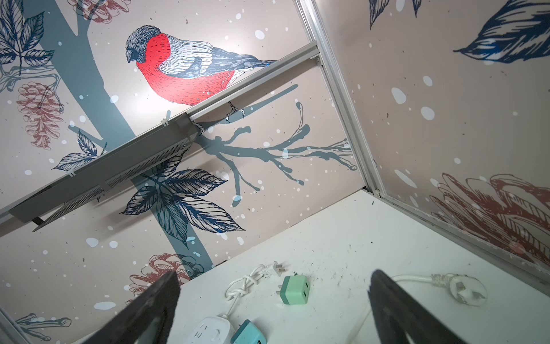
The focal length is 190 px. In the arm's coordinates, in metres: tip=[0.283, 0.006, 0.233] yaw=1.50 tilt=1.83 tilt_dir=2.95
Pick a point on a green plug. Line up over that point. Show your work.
Green plug: pixel (295, 288)
Where the gripper would land: below the image
Error right in the image: about -0.047 m
Error up in the image: about 0.223 m
Image right, in the arm's axes = (cos(yaw), sin(yaw)) = (cos(1.50), sin(1.50)) = (0.071, 0.997)
Image up, in the arm's axes = (-sin(yaw), cos(yaw)) = (-0.997, 0.071)
Move = error right * image right + error up * image up = -0.047 * (0.071, 0.997) + 0.223 * (-0.997, 0.071) = (-0.226, -0.031) m
Goal = tip + move = (0.283, 0.006) + (-0.226, -0.031) = (0.057, -0.025) m
Distance to move = sqrt((-0.226)^2 + (-0.031)^2) = 0.228 m
Lined up already (within 0.02 m)? 0.228 >= 0.02, so no
